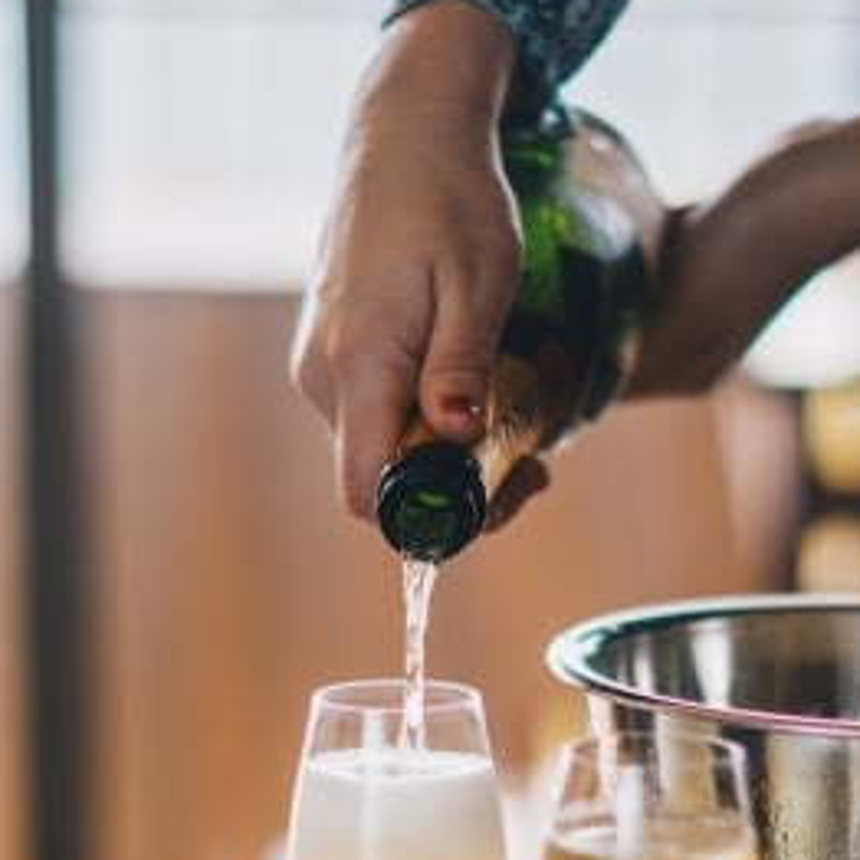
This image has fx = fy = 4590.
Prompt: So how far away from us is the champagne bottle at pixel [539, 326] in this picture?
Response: The depth of the champagne bottle at pixel [539, 326] is 4.8 feet.

